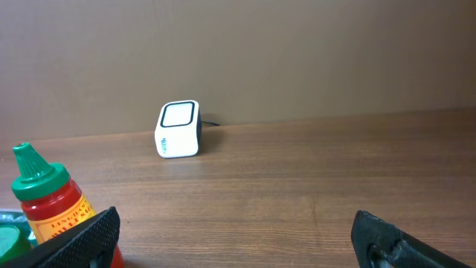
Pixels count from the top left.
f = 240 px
Query: How far does the hand need to go straight ahead to be even with the green cap @ (x=43, y=178)?
Result: 97 mm
Query: What lateral offset separates the green cap @ (x=43, y=178) from the gripper's fingertips?
Result: left 166 mm
